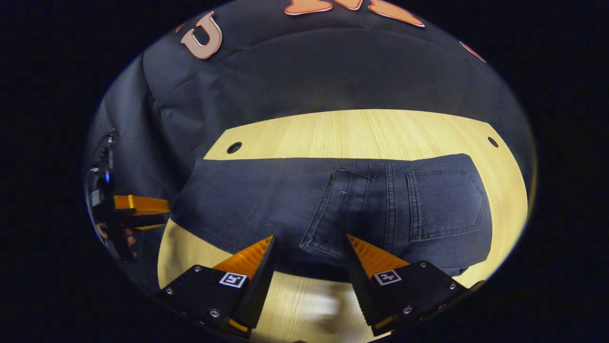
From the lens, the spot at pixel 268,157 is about 35.0 centimetres away.
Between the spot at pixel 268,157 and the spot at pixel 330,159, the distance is 15.4 centimetres.
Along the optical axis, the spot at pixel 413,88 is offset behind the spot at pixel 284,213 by 4.6 centimetres.
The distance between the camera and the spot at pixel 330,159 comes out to 27.1 centimetres.
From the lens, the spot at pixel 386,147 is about 27.3 centimetres away.
